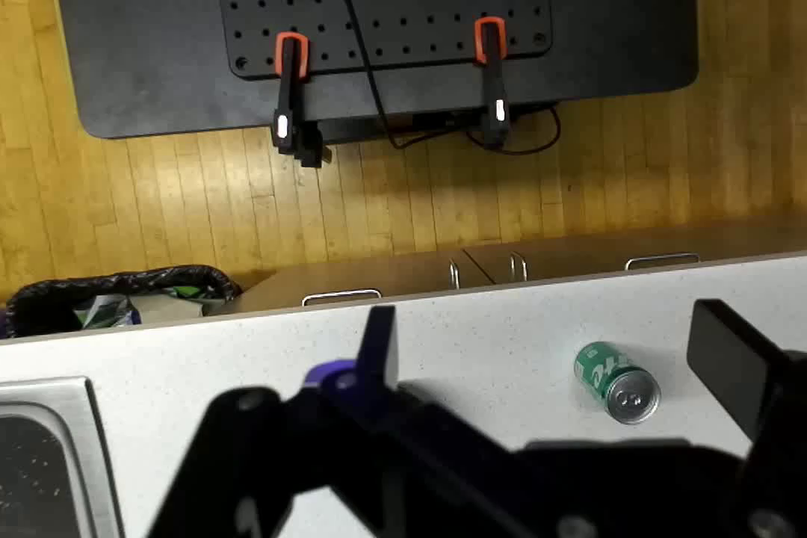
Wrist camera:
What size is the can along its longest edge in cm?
10.5
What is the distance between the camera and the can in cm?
53.6
